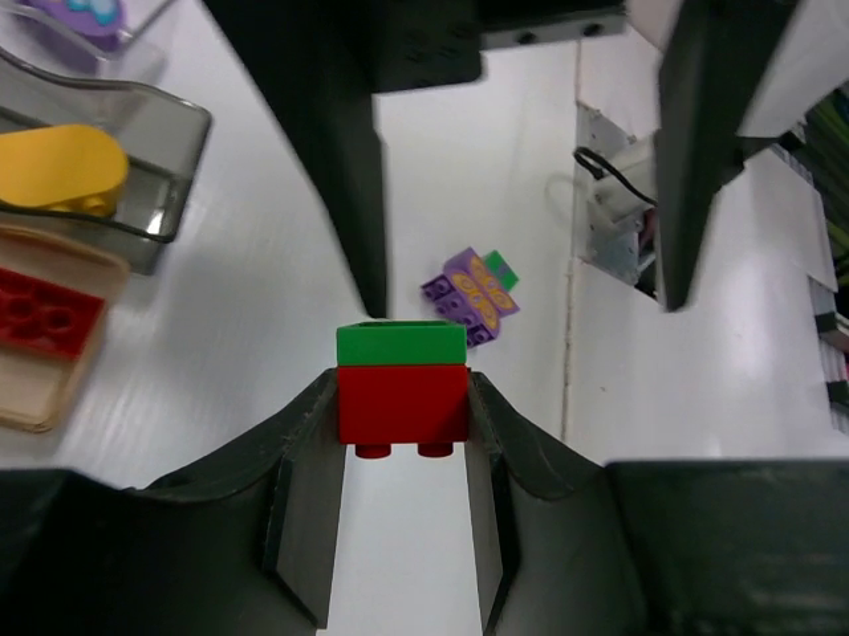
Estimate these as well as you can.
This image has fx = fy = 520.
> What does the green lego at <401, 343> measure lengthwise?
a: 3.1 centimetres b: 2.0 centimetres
a
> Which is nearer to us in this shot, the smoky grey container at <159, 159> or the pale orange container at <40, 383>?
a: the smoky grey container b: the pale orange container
b
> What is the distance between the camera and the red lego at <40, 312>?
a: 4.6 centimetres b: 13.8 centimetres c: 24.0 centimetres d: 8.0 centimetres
c
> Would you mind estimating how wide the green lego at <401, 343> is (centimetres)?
1.1 centimetres
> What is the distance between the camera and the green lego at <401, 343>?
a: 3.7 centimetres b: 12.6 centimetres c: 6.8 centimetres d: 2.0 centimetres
b
